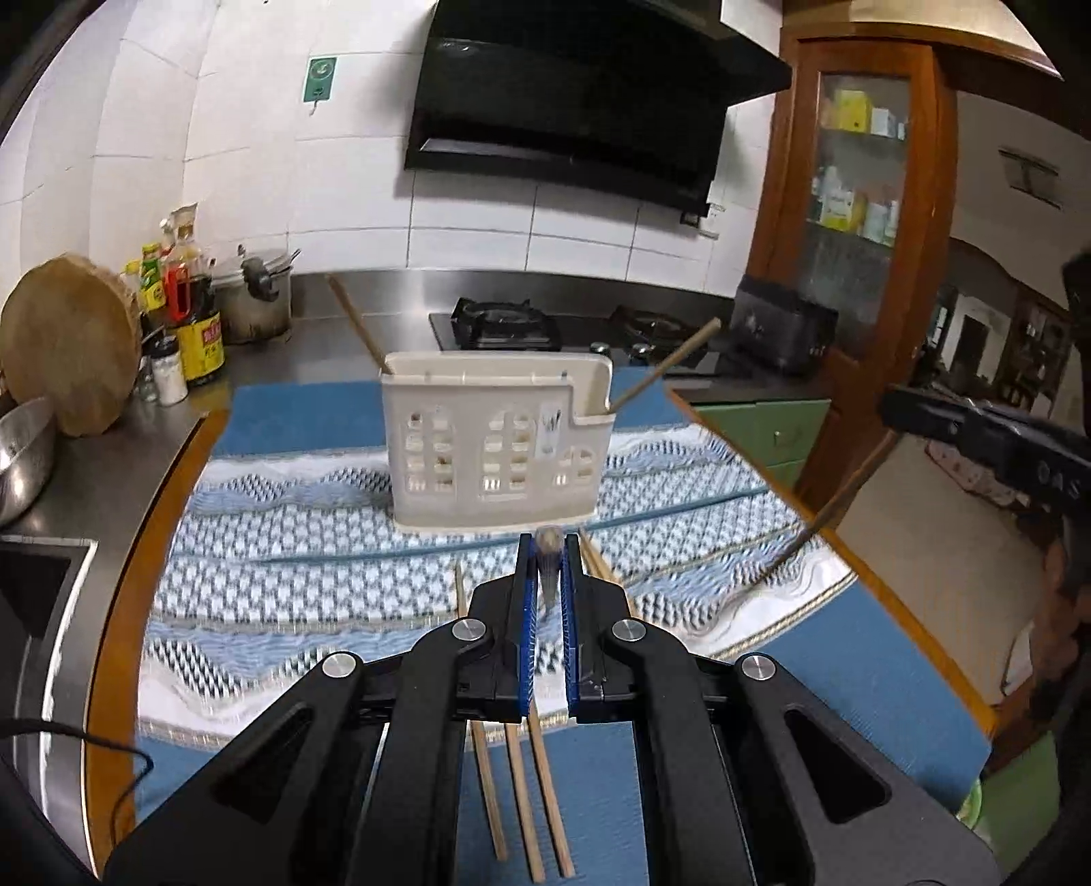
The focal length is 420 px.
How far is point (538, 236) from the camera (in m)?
1.073
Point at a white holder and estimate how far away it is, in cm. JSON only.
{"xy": [495, 447], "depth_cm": 33.0}
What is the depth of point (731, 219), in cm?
124.0
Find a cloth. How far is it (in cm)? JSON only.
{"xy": [328, 566], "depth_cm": 30.3}
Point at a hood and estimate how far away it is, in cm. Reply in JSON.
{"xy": [580, 96], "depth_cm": 80.6}
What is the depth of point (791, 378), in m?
1.069
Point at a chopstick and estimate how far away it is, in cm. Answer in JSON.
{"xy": [547, 542], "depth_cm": 11.7}
